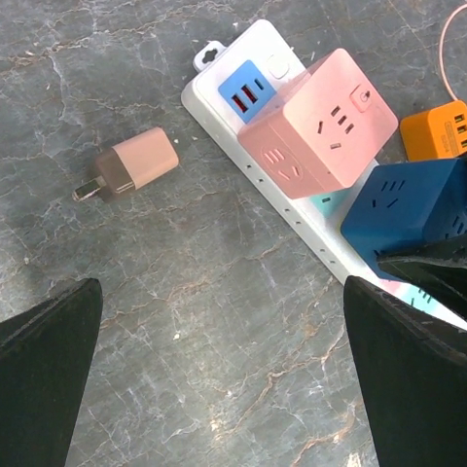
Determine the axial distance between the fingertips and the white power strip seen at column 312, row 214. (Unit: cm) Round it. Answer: 12 cm.
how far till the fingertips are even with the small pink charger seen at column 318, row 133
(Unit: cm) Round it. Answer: About 10 cm.
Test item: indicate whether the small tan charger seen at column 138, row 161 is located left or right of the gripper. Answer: That's left.
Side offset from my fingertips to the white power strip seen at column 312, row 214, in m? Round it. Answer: Maybe 0.06 m right.
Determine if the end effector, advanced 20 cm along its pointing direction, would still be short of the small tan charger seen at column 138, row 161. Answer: No
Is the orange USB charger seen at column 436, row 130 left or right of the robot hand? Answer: Looks like right.
